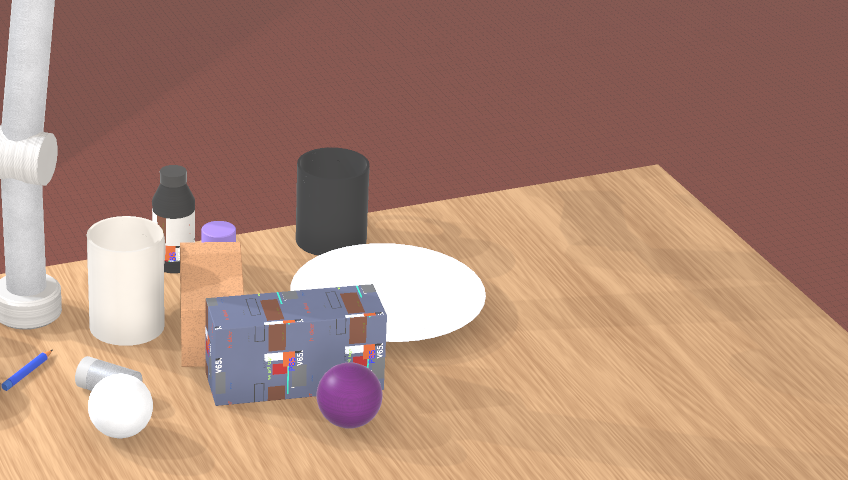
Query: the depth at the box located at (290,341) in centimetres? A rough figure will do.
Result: 227 cm
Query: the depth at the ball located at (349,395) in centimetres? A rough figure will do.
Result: 222 cm
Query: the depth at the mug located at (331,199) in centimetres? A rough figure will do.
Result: 254 cm
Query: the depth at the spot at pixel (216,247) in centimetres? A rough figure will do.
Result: 244 cm
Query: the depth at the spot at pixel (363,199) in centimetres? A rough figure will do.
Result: 256 cm
